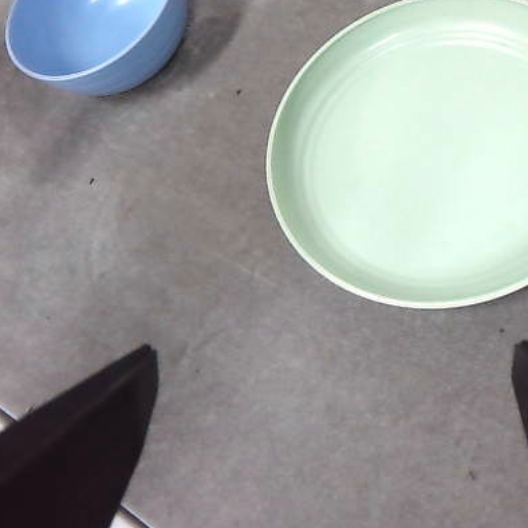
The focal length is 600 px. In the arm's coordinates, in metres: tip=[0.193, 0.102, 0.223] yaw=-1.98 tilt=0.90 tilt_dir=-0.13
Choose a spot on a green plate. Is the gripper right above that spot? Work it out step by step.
Green plate: pixel (448, 146)
Where the gripper would land: (468, 462)
Error right in the image ≈ 0.006 m (measured parallel to the ground, though from here the point appears left of the landing spot)
Error up in the image ≈ 0.172 m
Image right, in the arm's axes = (cos(yaw), sin(yaw)) = (cos(-1.98), sin(-1.98)) = (-0.398, -0.917)
Image up, in the arm's axes = (-sin(yaw), cos(yaw)) = (0.917, -0.398)
Move = error right · image right + error up · image up = 0.006 · (-0.398, -0.917) + 0.172 · (0.917, -0.398) = (0.155, -0.074) m
Goal = tip + move = (0.193, 0.102) + (0.155, -0.074) = (0.348, 0.028) m
Length of the move = √(0.155² + (-0.074)²) = 0.172 m
Lined up (within 0.02 m)? 0.172 ≥ 0.02, so no
